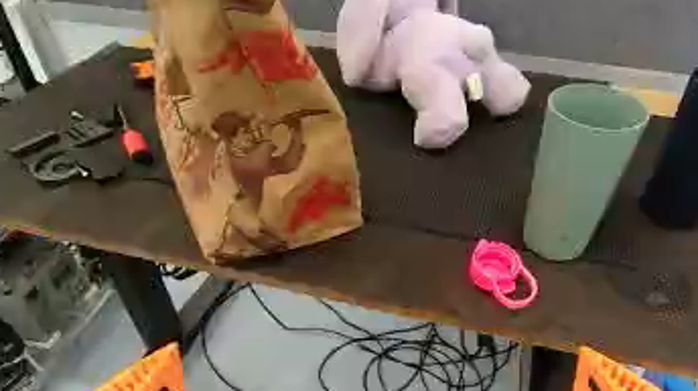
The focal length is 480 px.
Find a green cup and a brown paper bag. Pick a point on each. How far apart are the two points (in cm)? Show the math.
Green cup: pixel (579, 195), depth ~ 47.7 cm
Brown paper bag: pixel (250, 118), depth ~ 42.1 cm
Gap across the image ~ 31.5 cm
Depth gap = 47.7 - 42.1 = 5.6 cm
Straight-line distance = sqrt(gap across the image**2 + depth gap**2) = sqrt(31.5**2 + 5.6**2) = 32.0 cm
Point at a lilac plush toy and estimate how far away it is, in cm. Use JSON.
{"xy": [404, 37], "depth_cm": 72.4}
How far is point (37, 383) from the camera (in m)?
1.07
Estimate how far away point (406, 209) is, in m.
0.61
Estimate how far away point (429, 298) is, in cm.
50.5
